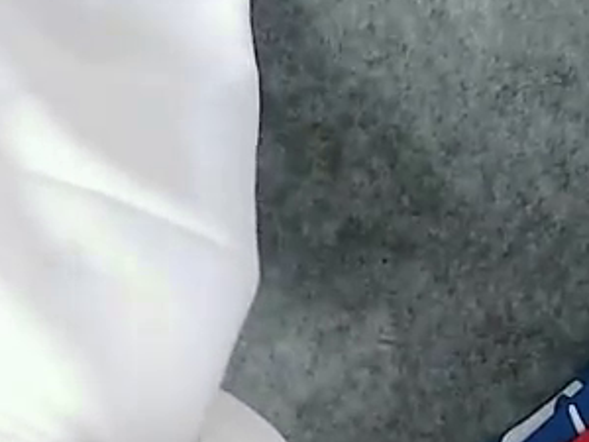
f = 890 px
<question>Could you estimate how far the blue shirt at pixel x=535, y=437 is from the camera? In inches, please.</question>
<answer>10.3 inches</answer>
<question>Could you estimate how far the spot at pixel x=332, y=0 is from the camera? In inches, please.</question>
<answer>9.3 inches</answer>
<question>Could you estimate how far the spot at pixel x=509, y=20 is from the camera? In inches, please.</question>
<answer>9.9 inches</answer>
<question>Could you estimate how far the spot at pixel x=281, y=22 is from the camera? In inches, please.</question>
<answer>9.2 inches</answer>
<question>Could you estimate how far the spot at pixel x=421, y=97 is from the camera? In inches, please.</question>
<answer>9.7 inches</answer>
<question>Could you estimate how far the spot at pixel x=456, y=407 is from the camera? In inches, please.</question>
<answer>10.5 inches</answer>
